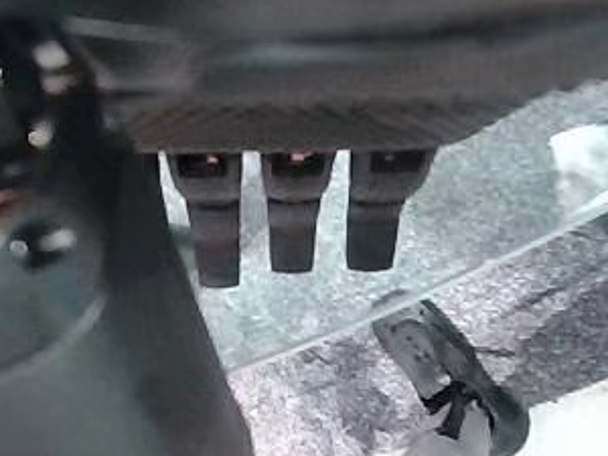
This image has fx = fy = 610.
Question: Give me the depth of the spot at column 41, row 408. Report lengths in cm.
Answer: 6.2 centimeters.

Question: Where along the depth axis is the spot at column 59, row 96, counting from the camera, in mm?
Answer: 61 millimeters.

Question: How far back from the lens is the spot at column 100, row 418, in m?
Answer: 0.065 meters.

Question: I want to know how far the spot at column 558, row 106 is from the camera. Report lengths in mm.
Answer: 252 millimeters.

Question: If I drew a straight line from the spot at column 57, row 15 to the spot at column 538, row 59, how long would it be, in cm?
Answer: 4.4 centimeters.

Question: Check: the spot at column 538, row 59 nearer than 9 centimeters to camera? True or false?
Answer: True.

